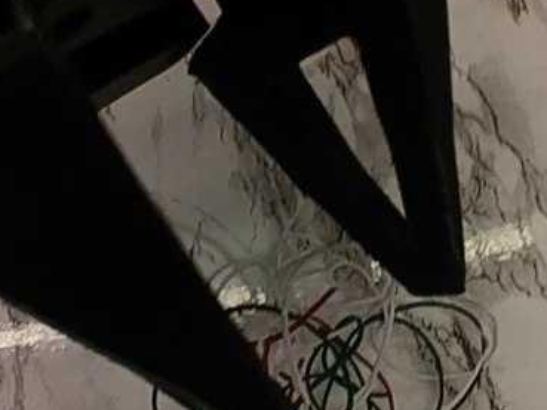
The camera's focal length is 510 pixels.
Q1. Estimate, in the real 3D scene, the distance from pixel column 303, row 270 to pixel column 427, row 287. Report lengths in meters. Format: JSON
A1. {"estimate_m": 0.125}

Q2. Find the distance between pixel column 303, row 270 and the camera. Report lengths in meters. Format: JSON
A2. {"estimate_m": 0.230}

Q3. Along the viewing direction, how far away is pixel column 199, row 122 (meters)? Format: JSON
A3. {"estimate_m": 0.247}

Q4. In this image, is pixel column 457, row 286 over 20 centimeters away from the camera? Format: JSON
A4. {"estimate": false}

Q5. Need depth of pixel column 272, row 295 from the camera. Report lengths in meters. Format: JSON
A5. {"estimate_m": 0.230}

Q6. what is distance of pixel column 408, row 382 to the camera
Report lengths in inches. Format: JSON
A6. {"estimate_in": 8.5}

